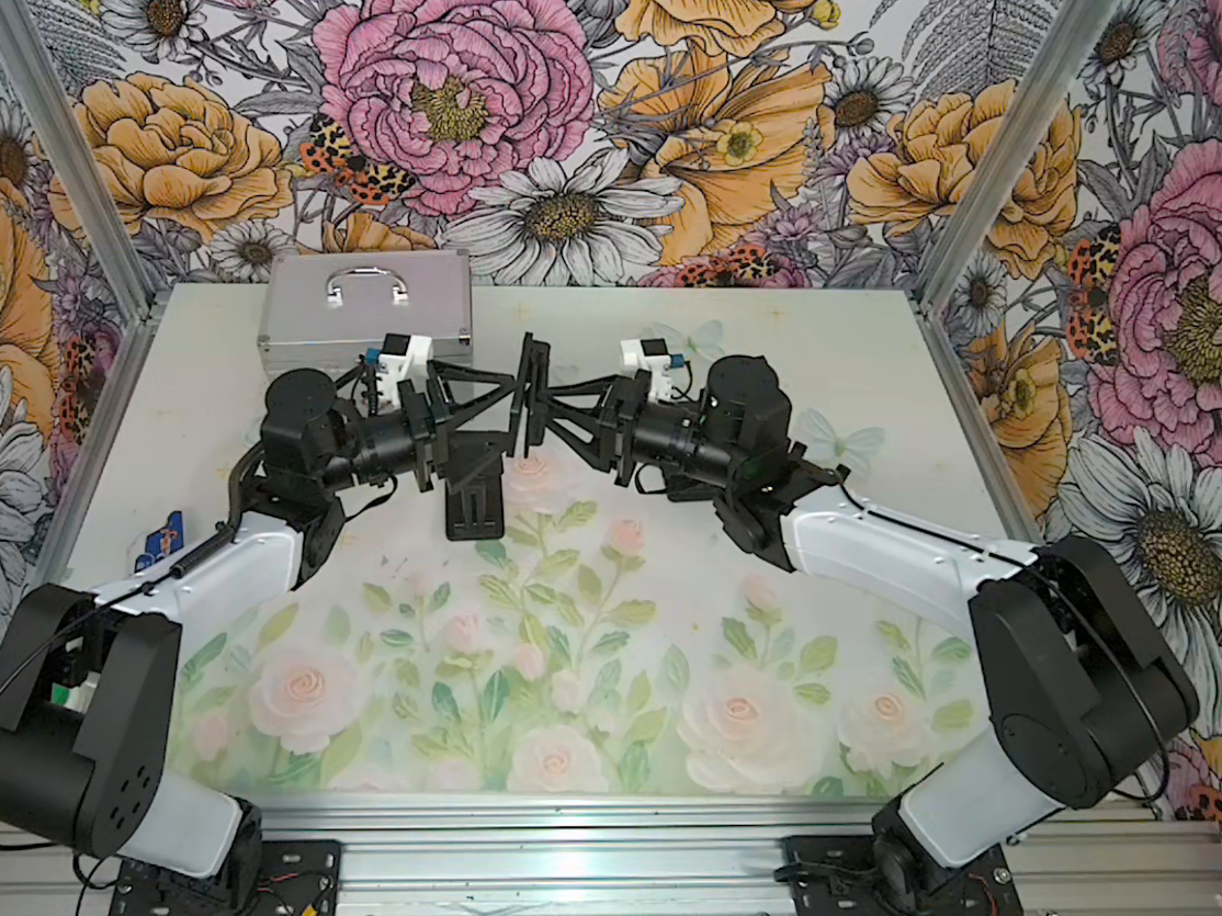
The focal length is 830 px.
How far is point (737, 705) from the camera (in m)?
0.863
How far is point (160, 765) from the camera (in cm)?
48.2
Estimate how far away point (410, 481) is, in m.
1.036
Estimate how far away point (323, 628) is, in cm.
91.7
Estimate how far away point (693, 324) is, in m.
1.210
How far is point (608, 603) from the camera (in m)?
0.934
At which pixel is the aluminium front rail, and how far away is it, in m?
(71, 890), 0.724 m
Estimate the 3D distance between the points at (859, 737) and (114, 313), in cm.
110.9
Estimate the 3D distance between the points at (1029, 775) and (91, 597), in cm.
56.2
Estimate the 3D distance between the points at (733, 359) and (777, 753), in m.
0.422
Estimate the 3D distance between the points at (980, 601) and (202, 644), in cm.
47.7
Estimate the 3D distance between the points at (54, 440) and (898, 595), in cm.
97.4
